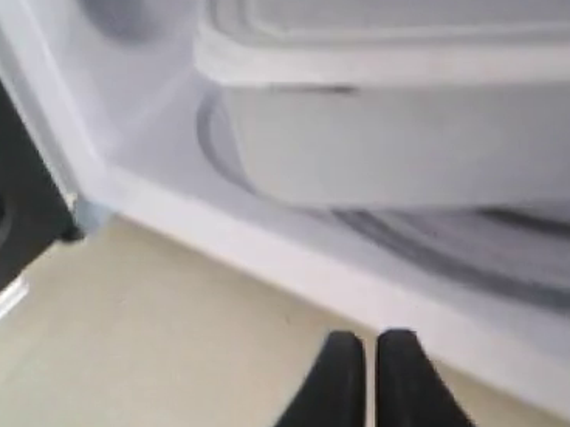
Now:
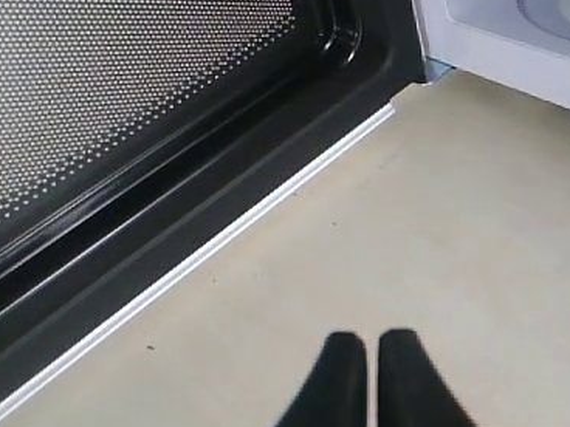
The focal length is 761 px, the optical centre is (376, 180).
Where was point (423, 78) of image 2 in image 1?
[73, 232]
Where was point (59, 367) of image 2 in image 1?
out of view
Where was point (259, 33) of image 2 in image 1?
out of view
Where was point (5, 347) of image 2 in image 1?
out of view
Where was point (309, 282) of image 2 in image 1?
out of view
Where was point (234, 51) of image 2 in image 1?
out of view
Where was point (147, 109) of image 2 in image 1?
out of view
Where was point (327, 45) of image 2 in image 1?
out of view
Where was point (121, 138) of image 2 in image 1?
out of view
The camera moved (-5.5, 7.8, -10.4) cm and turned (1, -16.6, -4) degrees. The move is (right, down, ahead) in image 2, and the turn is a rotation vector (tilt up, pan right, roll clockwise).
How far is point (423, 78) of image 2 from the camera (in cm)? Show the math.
Same point in image 1: (73, 232)
Lens distortion: small
With the camera's turn undone = (73, 232) rotated by (-1, 16.6, 4) degrees = (305, 229)
Shift in y = 229 - 78 = 151 px
Pixels from centre = 229 - 180 = 49 px
Depth = (focal length * move down - pixels from centre * move ahead) / shift = (761 * 7.8 - 49 * (-10.4)) / 151 = (5935.8 - (-509.6)) / 151 = 6445.4 / 151 = 42.7 cm
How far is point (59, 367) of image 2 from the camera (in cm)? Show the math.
Same point in image 1: out of view, so can't triangulate
Depth ≈ 33.9 cm
